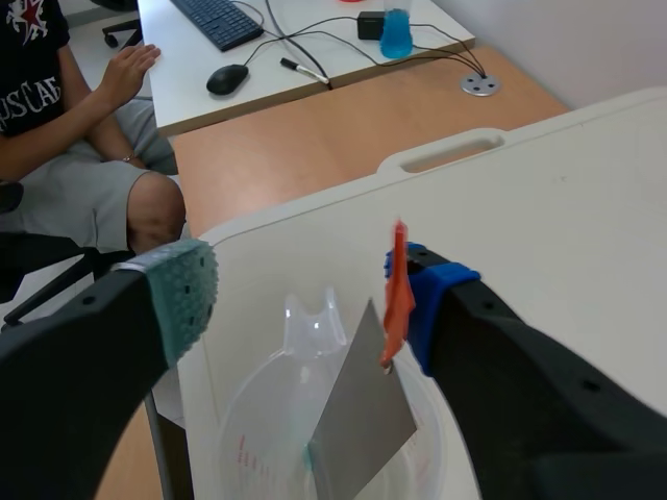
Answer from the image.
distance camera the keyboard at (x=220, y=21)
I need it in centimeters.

95.1cm.

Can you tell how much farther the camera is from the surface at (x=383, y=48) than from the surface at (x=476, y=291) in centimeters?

73.6cm.

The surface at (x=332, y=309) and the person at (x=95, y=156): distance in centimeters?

88.3cm.

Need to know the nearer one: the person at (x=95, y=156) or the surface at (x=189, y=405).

The surface at (x=189, y=405).

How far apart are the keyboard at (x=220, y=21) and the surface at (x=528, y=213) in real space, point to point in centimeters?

91.1cm.

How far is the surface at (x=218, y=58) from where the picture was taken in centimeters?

88.4cm.

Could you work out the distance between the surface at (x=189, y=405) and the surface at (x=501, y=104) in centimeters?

71.4cm.

